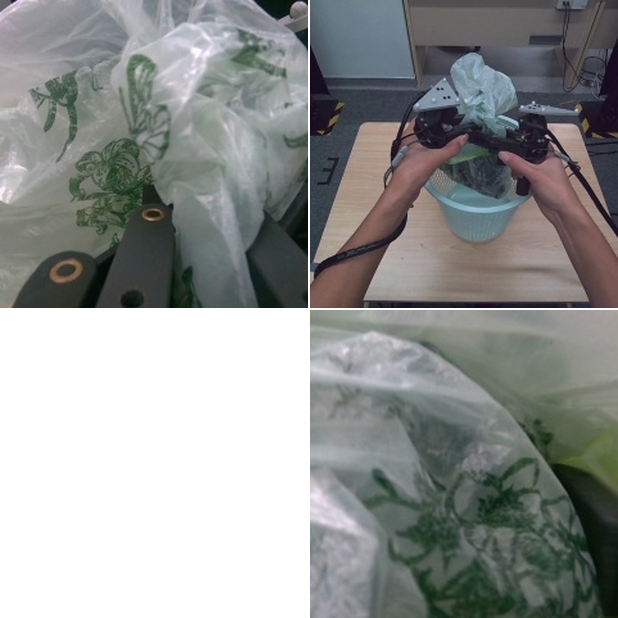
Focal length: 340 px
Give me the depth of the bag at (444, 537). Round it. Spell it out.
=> six centimetres
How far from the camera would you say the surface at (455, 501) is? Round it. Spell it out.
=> seven centimetres
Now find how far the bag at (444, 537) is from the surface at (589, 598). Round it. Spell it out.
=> three centimetres
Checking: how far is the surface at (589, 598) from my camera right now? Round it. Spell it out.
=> seven centimetres
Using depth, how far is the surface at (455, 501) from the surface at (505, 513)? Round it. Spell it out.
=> one centimetre
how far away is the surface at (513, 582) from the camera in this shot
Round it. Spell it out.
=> six centimetres
